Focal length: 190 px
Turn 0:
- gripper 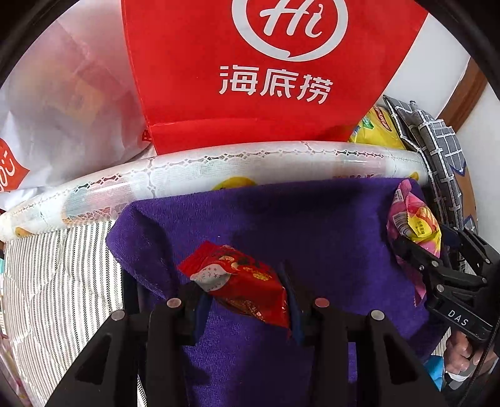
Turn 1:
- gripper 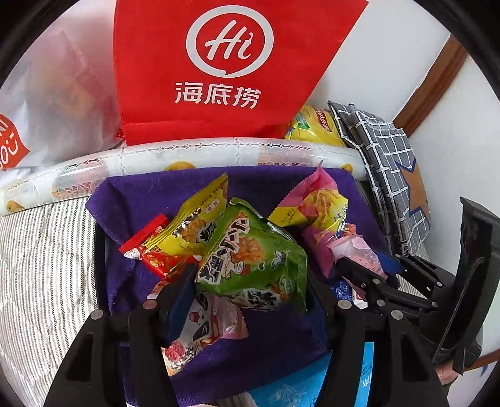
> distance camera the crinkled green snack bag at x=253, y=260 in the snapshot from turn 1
0.100 metres
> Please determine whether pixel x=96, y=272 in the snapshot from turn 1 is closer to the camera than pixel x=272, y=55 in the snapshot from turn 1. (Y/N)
Y
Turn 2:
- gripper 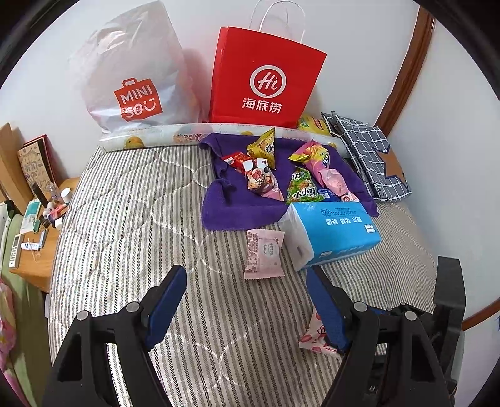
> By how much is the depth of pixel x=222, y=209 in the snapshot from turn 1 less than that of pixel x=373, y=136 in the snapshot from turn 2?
0.399 metres
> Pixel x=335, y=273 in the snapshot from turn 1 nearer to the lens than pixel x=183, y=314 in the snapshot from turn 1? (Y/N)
N
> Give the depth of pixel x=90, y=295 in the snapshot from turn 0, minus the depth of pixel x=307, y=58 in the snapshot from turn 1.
-0.027 metres
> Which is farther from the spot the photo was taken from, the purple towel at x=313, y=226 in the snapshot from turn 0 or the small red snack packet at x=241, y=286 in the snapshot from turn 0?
The purple towel
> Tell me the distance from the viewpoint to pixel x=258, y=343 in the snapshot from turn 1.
0.154 metres
